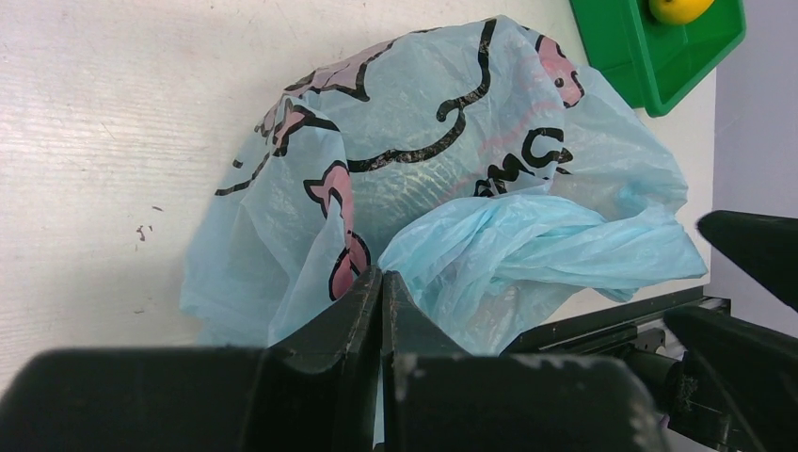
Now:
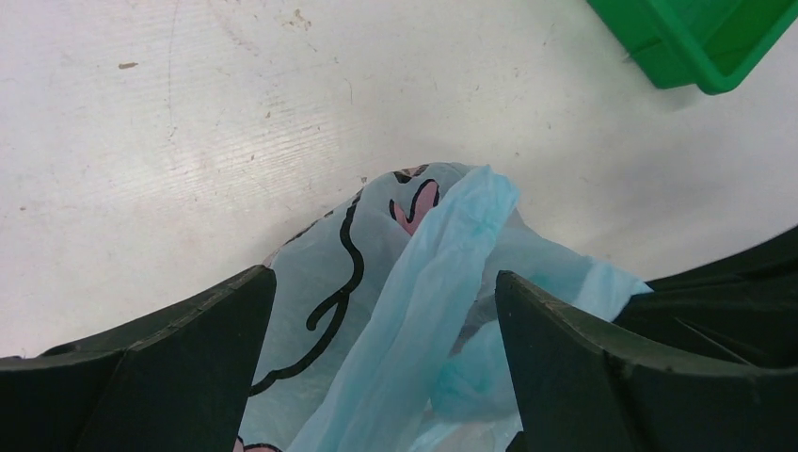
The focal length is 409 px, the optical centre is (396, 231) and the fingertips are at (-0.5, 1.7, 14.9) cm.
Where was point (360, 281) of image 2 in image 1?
[484, 95]
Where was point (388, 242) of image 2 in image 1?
[521, 62]
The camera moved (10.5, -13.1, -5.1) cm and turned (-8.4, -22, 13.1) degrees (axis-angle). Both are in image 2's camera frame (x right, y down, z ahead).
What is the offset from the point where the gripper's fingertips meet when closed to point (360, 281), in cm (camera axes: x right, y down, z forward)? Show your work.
Match in image 1: (484, 95)
Lens distortion: small
Corrected for the turn = (484, 95) rotated by (8.4, 22, -13.1) degrees = (633, -48)
Parallax in y = -48 − 281 = -329 px
Pixels from centre = -48 − 231 = -279 px
Depth = (focal length × move down − pixels from centre × move ahead) ÷ parallax = (409 × (-13.1) − (-279) × (-5.1)) ÷ (-329) = (-5357.9 − 1422.9) ÷ (-329) = -6780.8 ÷ (-329) = 20.6 cm
Right of the camera = (x − centre x) × depth ÷ focal length = (360 − 396) × 20.6 ÷ 409 = -1.8 cm
Down from the camera = (y − centre y) × depth ÷ focal length = (281 − 231) × 20.6 ÷ 409 = 2.5 cm
Offset = (right, down, depth) − fingertips = (-1.8, 2.5, 20.6) − (-0.5, 1.7, 14.9) = (-1.3, 0.8, 5.7) cm
Between the fingers? no
